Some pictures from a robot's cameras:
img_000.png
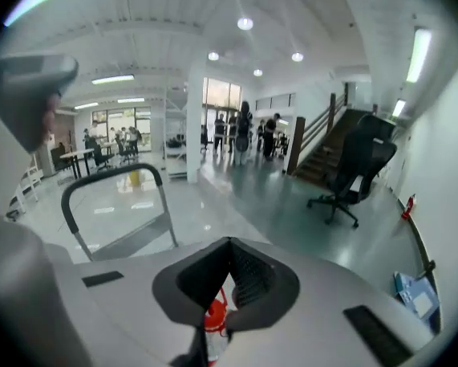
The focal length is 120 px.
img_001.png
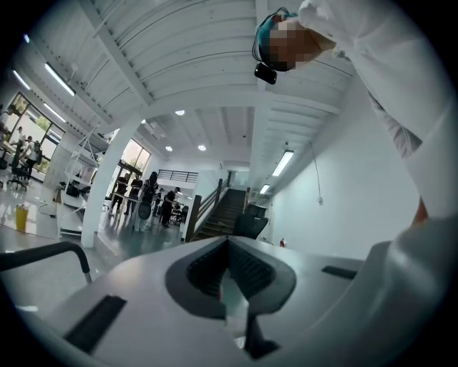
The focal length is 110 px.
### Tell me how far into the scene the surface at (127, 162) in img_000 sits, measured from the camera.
3.51m

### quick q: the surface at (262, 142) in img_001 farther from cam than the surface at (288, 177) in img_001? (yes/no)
No

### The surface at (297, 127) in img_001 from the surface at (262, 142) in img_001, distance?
0.74m

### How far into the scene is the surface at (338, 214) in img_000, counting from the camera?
1.16m

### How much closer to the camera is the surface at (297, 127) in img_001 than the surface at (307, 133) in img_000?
0.72m

